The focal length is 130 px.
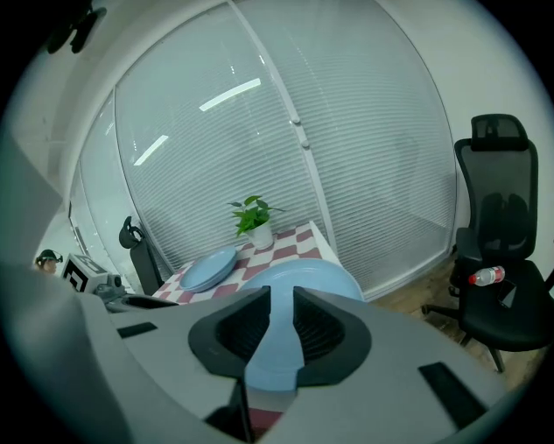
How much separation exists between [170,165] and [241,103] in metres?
0.495

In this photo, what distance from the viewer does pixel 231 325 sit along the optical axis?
6.0 cm

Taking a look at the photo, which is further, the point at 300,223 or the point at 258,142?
the point at 300,223

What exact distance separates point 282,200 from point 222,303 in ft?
1.858

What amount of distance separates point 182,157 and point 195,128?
163 mm

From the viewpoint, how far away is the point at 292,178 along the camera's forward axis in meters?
0.578

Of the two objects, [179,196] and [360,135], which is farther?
[179,196]

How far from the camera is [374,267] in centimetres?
69.0

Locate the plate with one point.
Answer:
(320, 278)

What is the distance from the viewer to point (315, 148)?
510 millimetres

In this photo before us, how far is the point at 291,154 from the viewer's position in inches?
21.39

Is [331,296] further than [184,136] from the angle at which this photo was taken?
No

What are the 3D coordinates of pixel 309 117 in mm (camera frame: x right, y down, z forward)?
(138, -446, 469)

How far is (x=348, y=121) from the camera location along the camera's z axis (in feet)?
1.509

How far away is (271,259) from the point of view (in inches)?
16.58

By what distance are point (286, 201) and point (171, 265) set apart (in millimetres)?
937

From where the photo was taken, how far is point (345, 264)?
685 millimetres

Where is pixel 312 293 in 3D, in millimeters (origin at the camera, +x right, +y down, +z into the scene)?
(27, 55, 92)
